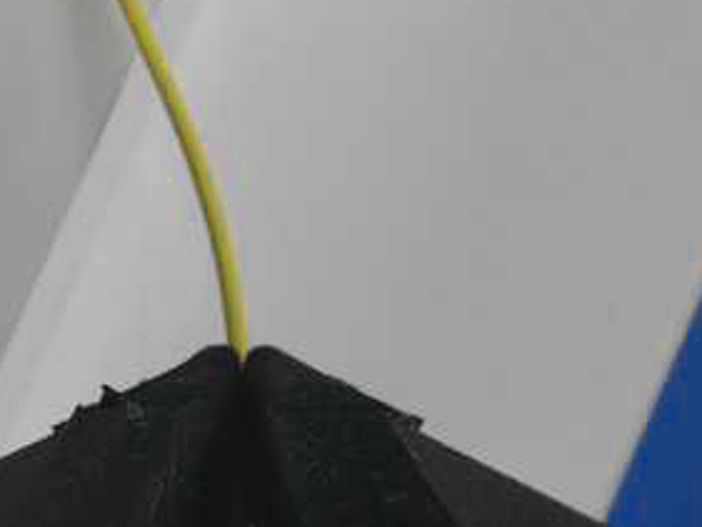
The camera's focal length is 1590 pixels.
measured depth of the spot at (510, 430): 21.8 centimeters
dist the spot at (318, 350) to the spot at (336, 163): 2.5 centimeters
the spot at (318, 350) camera range: 21.1 centimeters
